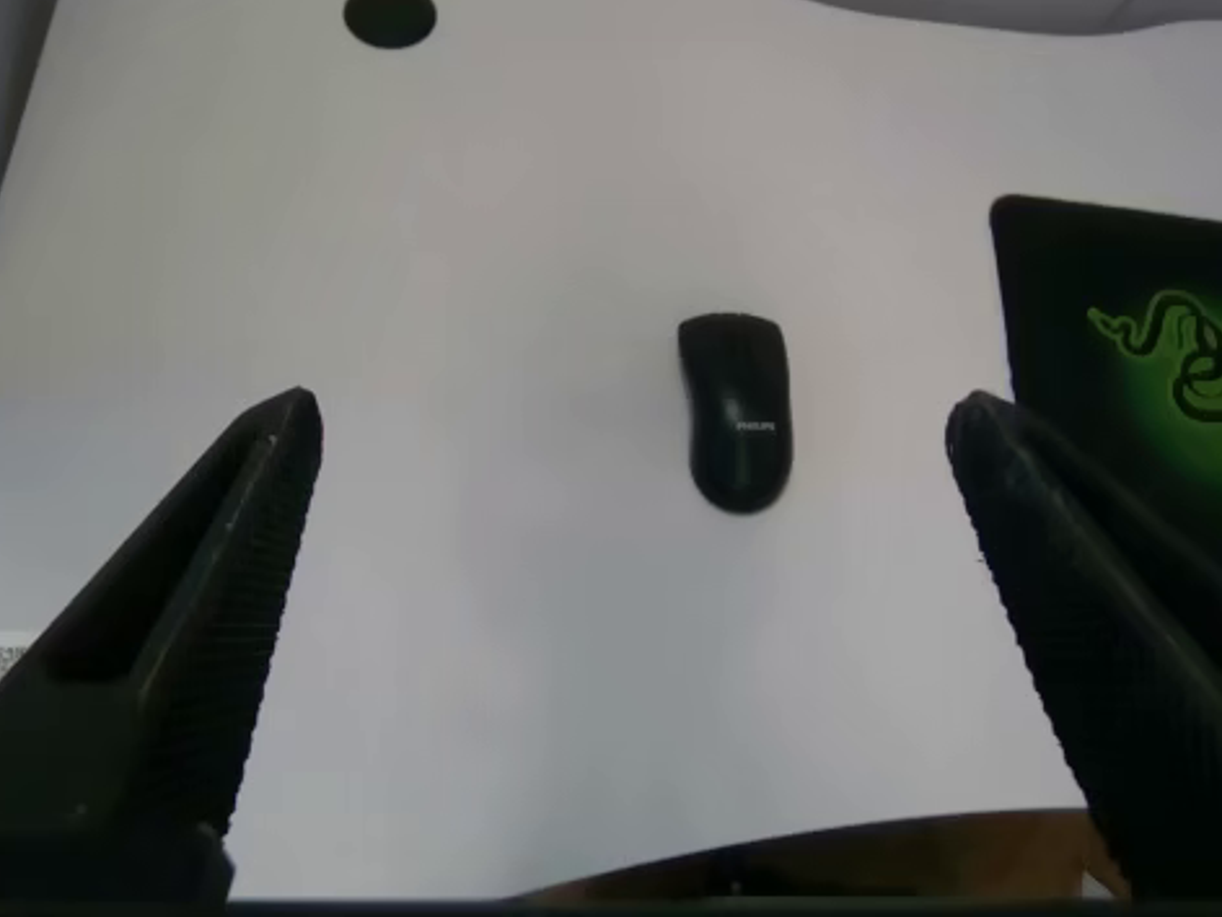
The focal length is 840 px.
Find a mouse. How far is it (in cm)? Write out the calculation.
Position in the image: (731, 345)
Edges: (729, 315), (748, 511)
Apparent size = √((748 − 729)² + (511 − 315)²) = 197 px
True size ≈ 10.7 cm
Depth = focal length × true size / apparent size = 840 × 10.7 / 197 = 45.6 cm
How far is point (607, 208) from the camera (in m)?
0.506
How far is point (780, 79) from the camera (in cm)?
55.8
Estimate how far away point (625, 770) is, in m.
0.395
